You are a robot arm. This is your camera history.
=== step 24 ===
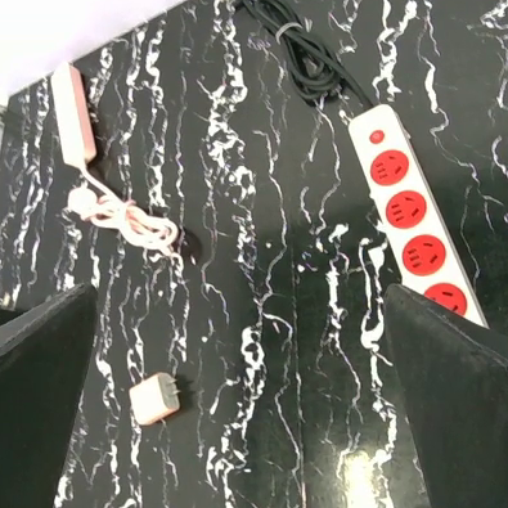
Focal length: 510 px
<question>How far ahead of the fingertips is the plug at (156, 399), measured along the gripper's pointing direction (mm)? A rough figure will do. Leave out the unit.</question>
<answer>130</answer>
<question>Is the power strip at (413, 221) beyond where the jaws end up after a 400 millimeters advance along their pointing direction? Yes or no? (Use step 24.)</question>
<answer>No.</answer>
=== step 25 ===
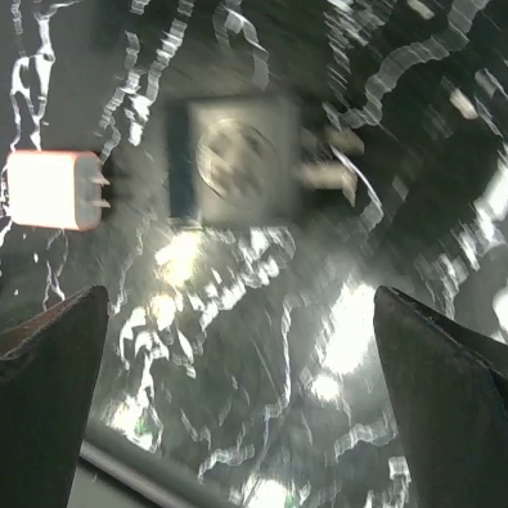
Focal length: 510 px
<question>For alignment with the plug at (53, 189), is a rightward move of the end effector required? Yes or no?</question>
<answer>No.</answer>
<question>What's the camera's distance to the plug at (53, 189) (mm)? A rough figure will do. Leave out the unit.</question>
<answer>271</answer>
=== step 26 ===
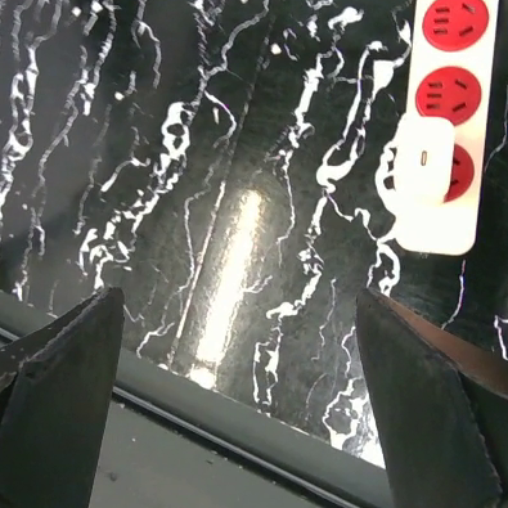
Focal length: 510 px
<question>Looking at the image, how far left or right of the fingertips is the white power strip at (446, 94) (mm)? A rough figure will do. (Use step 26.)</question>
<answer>right by 122</answer>
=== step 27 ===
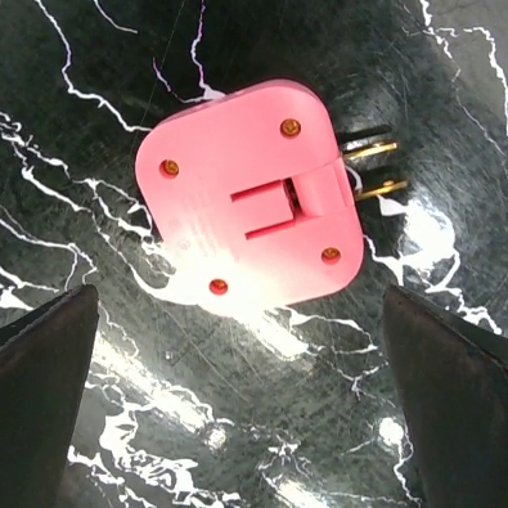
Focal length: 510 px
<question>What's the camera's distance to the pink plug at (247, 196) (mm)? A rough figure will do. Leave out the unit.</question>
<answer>144</answer>
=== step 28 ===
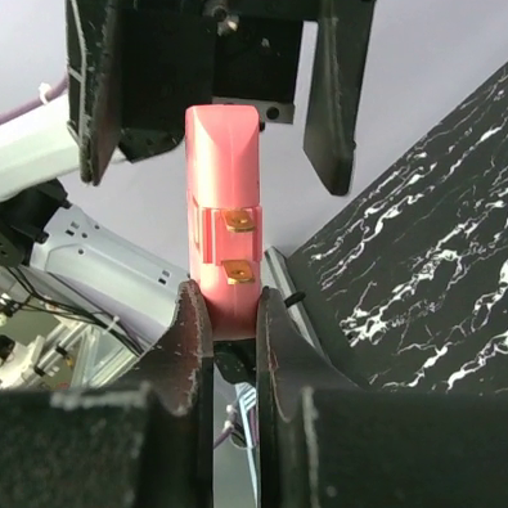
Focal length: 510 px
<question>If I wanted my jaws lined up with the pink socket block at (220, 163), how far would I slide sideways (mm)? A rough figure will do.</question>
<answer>left by 4</answer>
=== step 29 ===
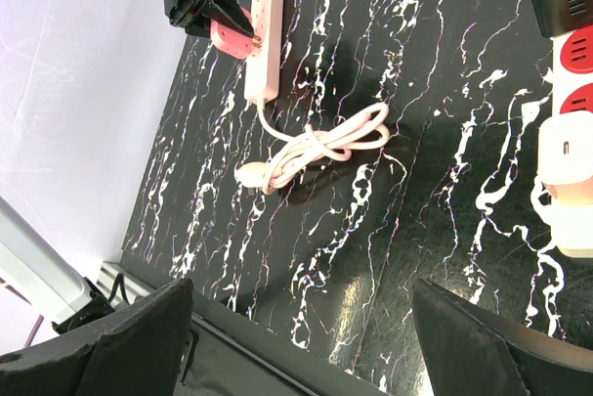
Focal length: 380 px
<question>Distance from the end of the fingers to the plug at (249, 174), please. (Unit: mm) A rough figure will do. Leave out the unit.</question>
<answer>324</answer>
